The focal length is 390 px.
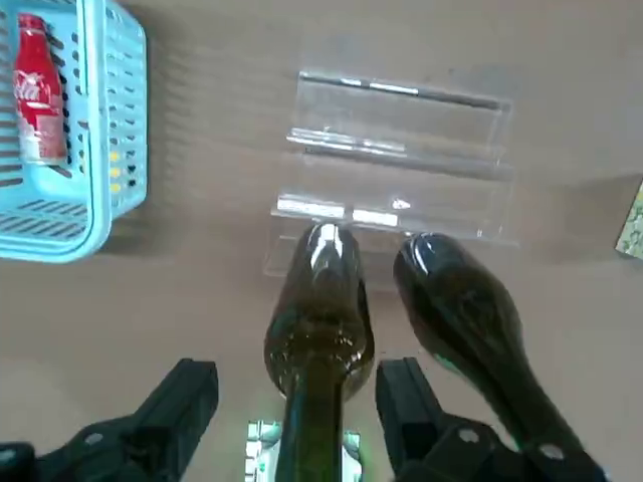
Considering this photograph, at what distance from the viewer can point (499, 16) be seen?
0.506 meters

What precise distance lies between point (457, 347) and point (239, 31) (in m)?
0.481

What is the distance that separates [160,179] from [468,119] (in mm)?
453

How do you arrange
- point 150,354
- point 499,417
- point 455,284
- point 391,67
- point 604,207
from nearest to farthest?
point 499,417 → point 455,284 → point 391,67 → point 604,207 → point 150,354

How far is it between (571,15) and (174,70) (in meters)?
0.534

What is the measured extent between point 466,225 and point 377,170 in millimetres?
160

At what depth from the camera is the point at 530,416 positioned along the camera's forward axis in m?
0.204

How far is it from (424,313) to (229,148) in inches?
14.91

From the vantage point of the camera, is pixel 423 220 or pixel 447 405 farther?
pixel 447 405

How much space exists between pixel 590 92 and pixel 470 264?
37.5 cm

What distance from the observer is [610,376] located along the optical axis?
2.135 ft

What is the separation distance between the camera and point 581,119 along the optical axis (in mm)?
540

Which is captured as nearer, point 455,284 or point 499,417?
point 499,417

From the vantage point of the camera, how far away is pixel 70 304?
0.631m

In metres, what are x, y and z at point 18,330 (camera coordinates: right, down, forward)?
(-0.514, 0.144, 0.647)

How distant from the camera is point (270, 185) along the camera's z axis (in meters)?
0.572

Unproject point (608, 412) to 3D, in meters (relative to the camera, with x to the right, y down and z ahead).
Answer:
(0.494, 0.291, 0.670)

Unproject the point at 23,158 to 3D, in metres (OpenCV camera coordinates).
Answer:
(-0.410, -0.119, 0.524)

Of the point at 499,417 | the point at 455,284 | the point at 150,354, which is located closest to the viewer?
the point at 499,417

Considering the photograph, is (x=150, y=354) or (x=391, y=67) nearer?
(x=391, y=67)

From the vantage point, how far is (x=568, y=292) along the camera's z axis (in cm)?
61.1

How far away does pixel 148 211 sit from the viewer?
0.586 metres

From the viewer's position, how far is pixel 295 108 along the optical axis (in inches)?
21.36
